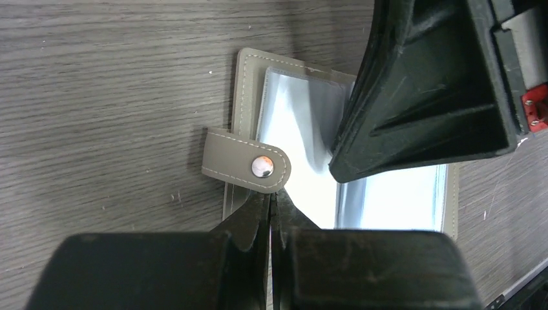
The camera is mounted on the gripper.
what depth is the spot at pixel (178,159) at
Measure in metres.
0.134 m
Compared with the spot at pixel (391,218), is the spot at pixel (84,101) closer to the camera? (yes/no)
yes
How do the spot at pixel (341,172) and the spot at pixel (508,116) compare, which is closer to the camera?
the spot at pixel (508,116)
